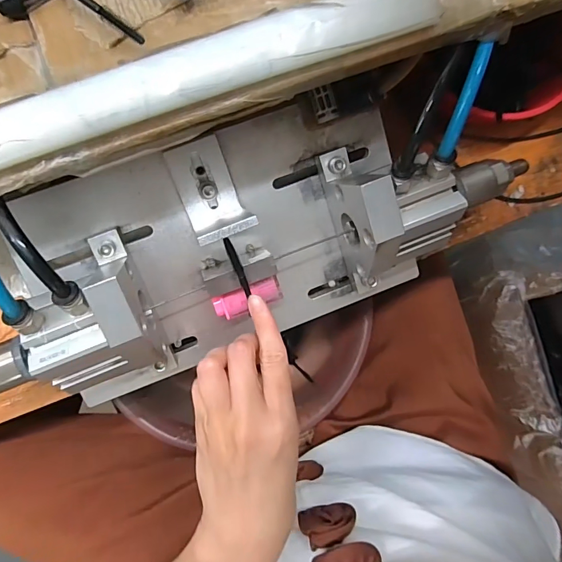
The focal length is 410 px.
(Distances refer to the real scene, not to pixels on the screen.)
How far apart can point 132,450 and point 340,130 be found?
1.300 feet

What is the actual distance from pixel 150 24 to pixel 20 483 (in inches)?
16.81

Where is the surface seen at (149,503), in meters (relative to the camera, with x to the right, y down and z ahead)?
(-0.132, 0.220, 0.414)

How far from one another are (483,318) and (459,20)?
22.12 inches

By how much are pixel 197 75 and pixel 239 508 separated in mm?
232

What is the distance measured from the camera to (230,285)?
0.273m

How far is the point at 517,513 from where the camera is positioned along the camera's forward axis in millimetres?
386

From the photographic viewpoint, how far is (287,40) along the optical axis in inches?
7.30

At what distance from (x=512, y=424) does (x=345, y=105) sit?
60.4 centimetres

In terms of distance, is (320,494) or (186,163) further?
(320,494)

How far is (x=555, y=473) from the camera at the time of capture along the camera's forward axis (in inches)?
25.41

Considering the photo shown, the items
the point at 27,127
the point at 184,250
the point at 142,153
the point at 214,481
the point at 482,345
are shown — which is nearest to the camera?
the point at 27,127

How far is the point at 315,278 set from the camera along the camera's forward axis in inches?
12.57

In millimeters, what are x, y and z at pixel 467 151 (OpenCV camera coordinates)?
(164, -114, 365)

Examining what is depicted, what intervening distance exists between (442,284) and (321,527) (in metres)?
0.291

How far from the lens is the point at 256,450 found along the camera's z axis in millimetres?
236

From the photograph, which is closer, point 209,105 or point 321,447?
point 209,105

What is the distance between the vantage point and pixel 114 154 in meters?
0.195

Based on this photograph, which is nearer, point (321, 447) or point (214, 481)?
point (214, 481)

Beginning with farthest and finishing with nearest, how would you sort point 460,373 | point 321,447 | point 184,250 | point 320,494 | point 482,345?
point 482,345, point 460,373, point 321,447, point 320,494, point 184,250

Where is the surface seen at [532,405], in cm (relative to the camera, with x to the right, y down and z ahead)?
(37.0, 18.2, 64.7)

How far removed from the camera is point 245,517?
23.8cm

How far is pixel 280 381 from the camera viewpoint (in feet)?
0.829
